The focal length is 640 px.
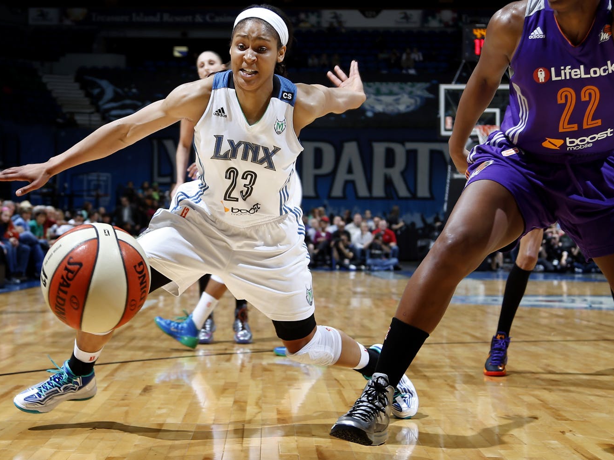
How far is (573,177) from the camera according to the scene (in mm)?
2489

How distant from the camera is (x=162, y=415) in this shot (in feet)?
10.2

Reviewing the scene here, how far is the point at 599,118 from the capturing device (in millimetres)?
2436

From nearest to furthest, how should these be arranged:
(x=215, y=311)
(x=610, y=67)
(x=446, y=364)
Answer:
(x=610, y=67) < (x=446, y=364) < (x=215, y=311)

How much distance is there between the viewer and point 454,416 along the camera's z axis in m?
3.12

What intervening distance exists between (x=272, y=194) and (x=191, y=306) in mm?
5114

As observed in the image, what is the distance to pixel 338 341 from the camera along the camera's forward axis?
3219mm

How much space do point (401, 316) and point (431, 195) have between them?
1913 centimetres

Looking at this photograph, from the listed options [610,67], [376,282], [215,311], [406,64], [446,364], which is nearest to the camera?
[610,67]

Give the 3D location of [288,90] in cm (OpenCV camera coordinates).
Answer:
(-9, -67, 306)

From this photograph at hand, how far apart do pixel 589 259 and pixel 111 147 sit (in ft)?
6.88

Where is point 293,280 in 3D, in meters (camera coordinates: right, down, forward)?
(-0.07, 0.25, 3.12)

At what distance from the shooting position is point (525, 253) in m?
4.21

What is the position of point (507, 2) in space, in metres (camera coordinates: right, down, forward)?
(6.49, -7.40, 20.75)

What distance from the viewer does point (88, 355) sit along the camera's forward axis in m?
3.02

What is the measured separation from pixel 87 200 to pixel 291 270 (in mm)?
17544

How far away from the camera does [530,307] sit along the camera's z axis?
8023 mm

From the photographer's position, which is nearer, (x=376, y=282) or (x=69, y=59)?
(x=376, y=282)

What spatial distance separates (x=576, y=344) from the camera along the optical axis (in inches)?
211

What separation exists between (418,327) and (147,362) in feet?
8.94

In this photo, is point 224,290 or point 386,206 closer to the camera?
point 224,290

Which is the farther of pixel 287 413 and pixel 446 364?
pixel 446 364

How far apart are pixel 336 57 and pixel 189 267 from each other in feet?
61.7
